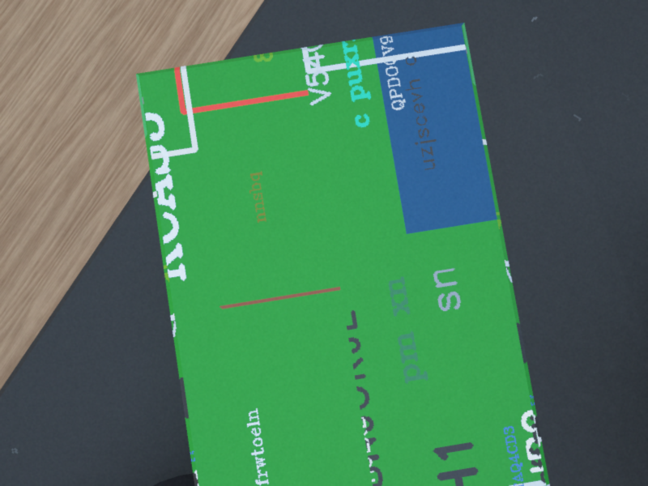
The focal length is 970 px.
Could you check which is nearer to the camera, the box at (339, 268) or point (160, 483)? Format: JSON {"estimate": "box at (339, 268)"}
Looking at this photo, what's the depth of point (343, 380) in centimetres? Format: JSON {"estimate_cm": 17.6}
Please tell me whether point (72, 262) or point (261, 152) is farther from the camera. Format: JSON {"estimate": "point (72, 262)"}
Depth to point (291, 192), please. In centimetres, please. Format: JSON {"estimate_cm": 18.0}
